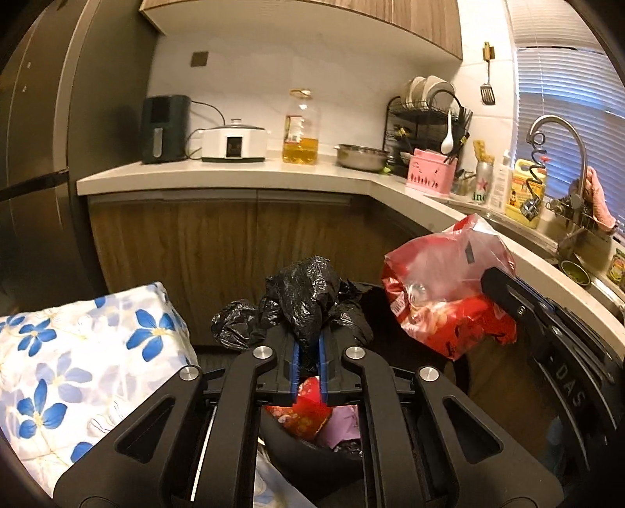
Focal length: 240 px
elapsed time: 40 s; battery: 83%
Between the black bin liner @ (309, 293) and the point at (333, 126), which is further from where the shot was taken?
the point at (333, 126)

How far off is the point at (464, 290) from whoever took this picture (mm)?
approximately 128 mm

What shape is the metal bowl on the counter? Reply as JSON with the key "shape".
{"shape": "round"}

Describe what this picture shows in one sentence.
A black gripper holds part of a black plastic liner above an open bin in a kitchen, with a red and clear plastic bag to one side and a curved counter behind.

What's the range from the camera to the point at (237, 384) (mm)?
approximately 61 mm

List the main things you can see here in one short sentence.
There is a fridge, a kitchen counter with a cooker, an oil bottle, a metal bowl, a dish rack and a sink, plus a flowered cushion, a bin with a black liner, a red plastic bag and gripper jaws.

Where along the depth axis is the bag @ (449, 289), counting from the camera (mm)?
approximately 135 mm

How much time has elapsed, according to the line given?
40 s

